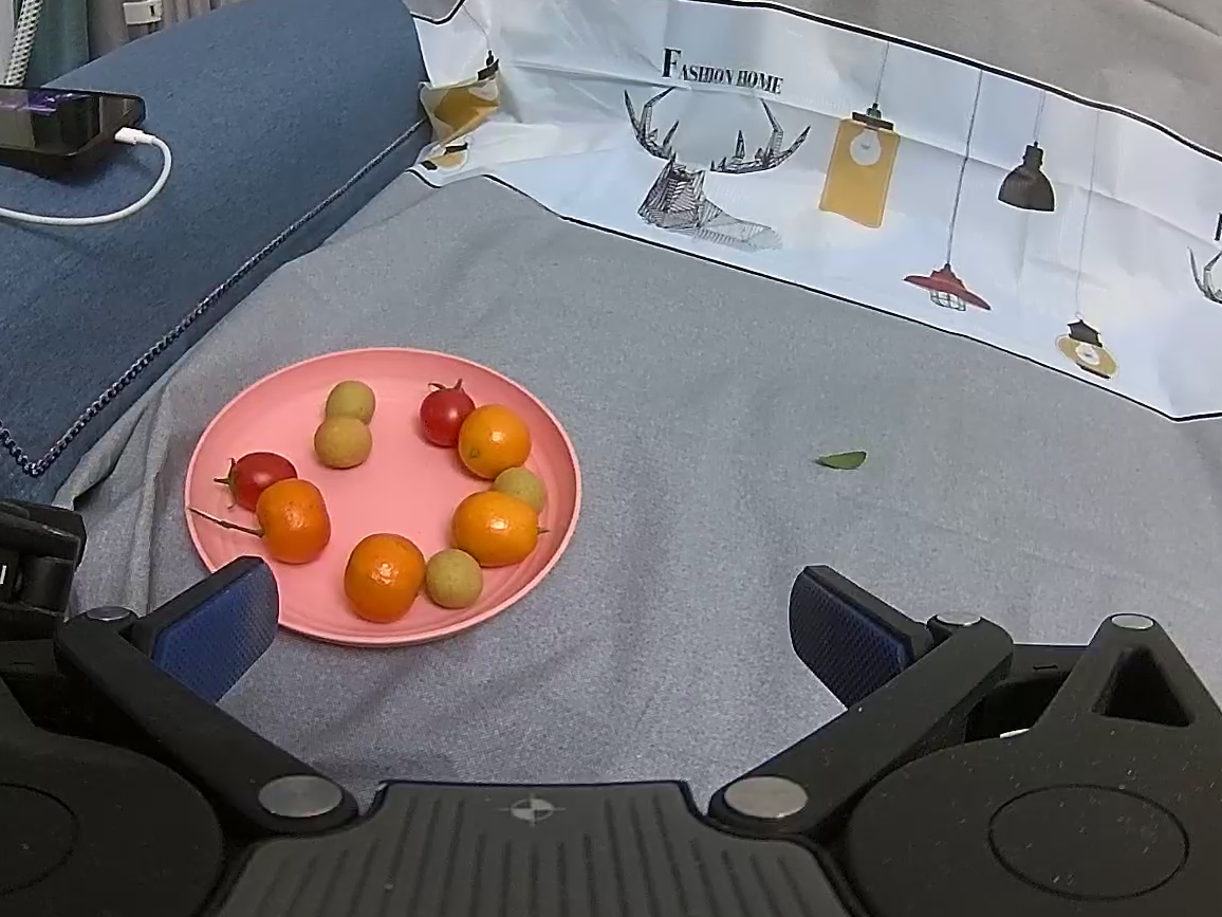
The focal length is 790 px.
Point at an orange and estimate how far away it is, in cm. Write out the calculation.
Pixel: (386, 568)
Endpoints: (346, 564), (418, 590)
Size in the image = √((418 - 346)² + (590 - 564)²) = 77 px
Physical size ≈ 3.3 cm
Depth = focal length · physical size / size in the image = 790 · 3.3 / 77 = 33.9 cm
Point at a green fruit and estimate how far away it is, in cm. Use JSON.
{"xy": [450, 572], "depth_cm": 34.5}
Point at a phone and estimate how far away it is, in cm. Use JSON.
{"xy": [28, 129], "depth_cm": 35.5}
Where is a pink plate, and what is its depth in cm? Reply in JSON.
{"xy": [410, 487], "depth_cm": 40.5}
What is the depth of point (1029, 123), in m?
0.612
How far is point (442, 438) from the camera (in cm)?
42.5
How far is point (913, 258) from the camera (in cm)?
63.2
